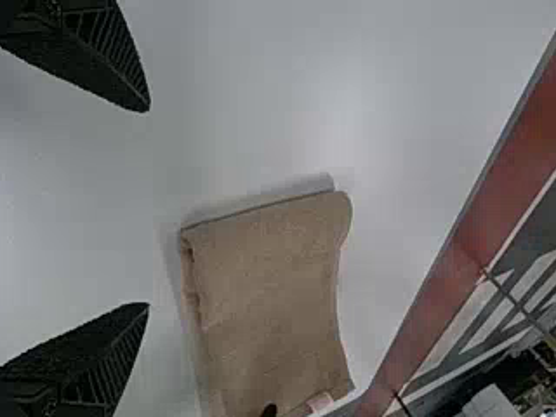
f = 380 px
Q1. Say which is more distant from the camera: the spot at <504, 134> or the spot at <410, 252>.
A1. spot at <504, 134>

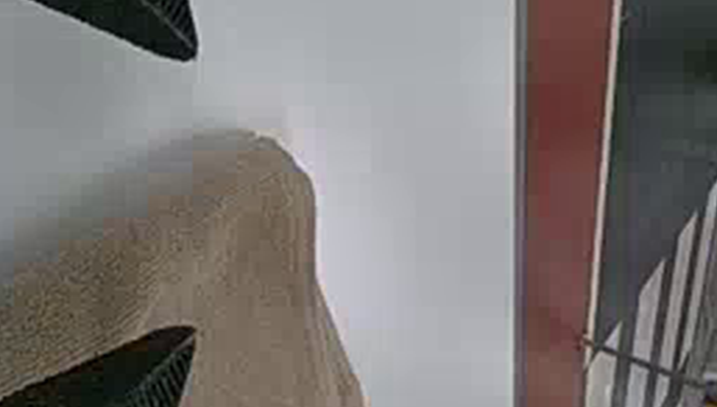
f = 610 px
Q2. Say which is more distant from the camera: the spot at <712, 163> or the spot at <124, 294>.
A2. spot at <712, 163>

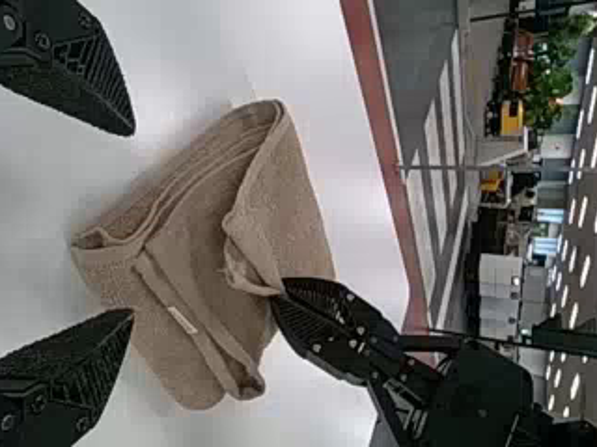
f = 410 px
Q3. Say which is more distant from the camera: the spot at <525, 129> or the spot at <415, 162>.
A3. spot at <525, 129>

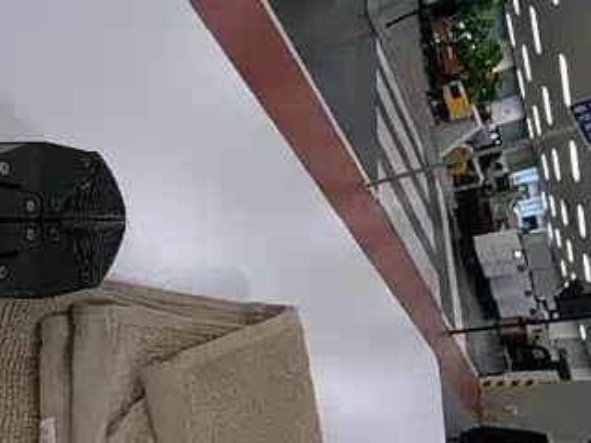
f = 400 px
Q4. Say which is more distant from the camera: the spot at <449, 364> or the spot at <488, 403>.
A4. spot at <488, 403>

